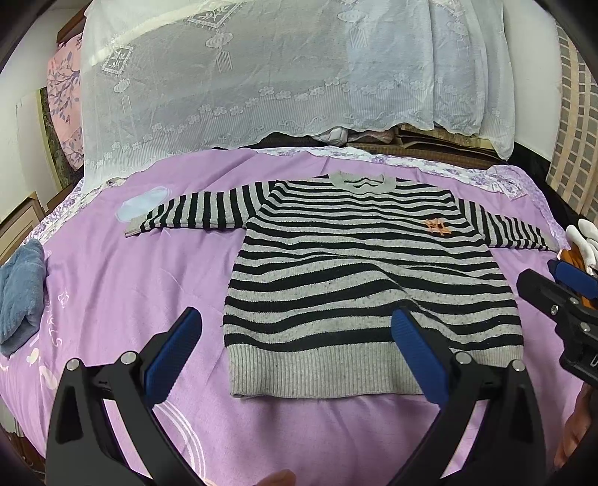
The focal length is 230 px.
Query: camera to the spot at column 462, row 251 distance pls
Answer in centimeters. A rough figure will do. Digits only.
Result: 31
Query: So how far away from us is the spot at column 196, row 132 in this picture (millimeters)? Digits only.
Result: 738
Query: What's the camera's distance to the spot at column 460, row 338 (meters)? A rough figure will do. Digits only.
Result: 0.20
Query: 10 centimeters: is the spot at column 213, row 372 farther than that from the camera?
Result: yes
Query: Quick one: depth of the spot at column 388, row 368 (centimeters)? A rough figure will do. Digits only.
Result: 18
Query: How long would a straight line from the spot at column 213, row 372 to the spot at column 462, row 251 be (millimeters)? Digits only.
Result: 390
